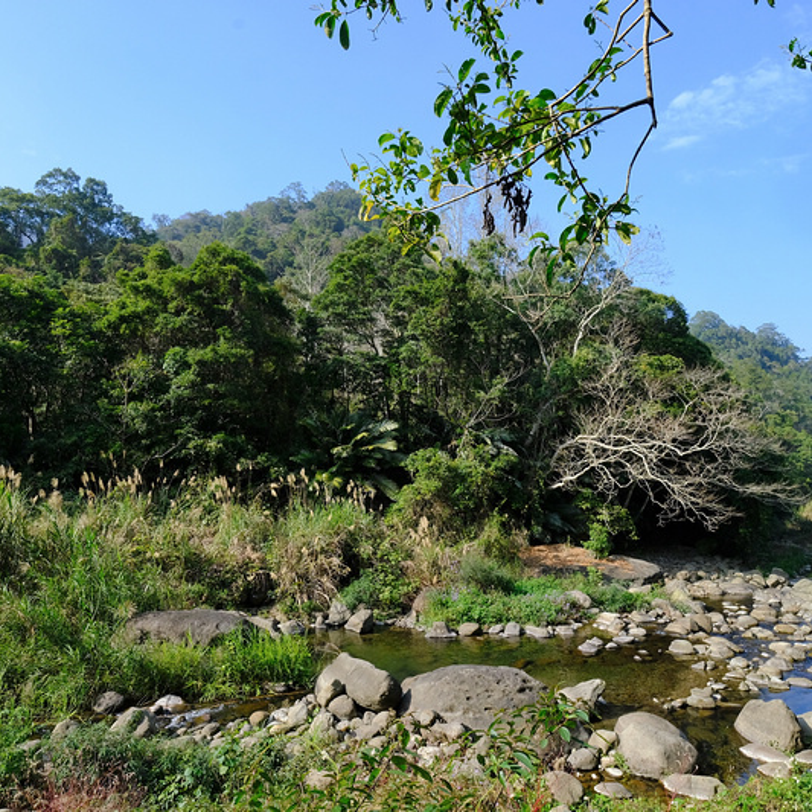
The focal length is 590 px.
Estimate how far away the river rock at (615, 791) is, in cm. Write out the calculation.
Opposite edges: (594, 790), (629, 790)
Actual span ≈ 24.2 cm
Apparent span = 629 − 594 = 35 px
Distance from the camera = focal length × actual span ÷ apparent span = 590 × 24.2 ÷ 35 = 407.9 cm
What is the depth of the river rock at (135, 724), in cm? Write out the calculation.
Opposite edges: (109, 728), (156, 731)
Actual span ≈ 36.5 cm
Apparent span = √((156 − 109)² + (731 − 728)²) = 47 px
Distance from the camera = focal length × actual span ÷ apparent span = 590 × 36.5 ÷ 47 = 458.2 cm
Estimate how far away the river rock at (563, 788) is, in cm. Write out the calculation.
Opposite edges: (545, 785), (582, 785)
Actual span ≈ 24.1 cm
Apparent span = 582 − 545 = 37 px
Distance from the camera = focal length × actual span ÷ apparent span = 590 × 24.1 ÷ 37 = 384.3 cm
